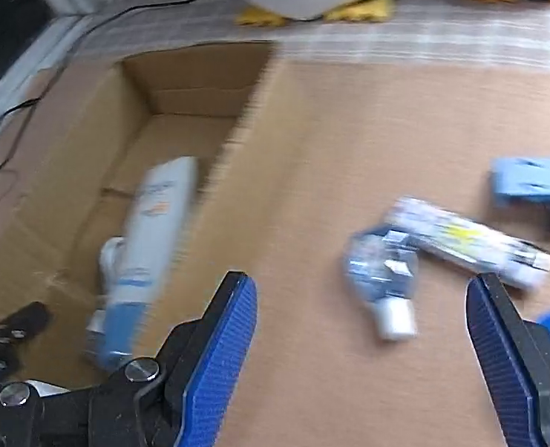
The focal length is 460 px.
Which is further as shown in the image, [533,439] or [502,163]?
[502,163]

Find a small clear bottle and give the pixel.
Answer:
(384, 271)

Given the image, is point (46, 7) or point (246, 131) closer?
point (246, 131)

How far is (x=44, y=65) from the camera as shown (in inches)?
22.71

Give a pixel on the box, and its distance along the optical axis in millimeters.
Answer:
(239, 136), 222 millimeters

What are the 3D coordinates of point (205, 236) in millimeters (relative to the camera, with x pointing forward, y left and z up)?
(213, 32, -6)

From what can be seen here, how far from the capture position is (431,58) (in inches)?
11.45

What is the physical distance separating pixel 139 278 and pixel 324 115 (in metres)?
0.160

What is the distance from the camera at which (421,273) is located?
216 millimetres

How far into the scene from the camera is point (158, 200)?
269 mm

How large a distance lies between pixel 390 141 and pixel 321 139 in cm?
4.7

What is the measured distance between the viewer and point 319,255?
24.6 cm

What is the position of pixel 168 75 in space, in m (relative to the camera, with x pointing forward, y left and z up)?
(0.328, 0.083, 0.108)

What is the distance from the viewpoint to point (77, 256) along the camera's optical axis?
32.3 centimetres

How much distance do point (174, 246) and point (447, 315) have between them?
14.5 centimetres

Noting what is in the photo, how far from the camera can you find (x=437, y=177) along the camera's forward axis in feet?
0.787

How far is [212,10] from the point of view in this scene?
18.08 inches

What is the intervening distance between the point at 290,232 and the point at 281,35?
0.670ft

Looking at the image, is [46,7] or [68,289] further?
[46,7]

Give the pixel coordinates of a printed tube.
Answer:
[470,241]
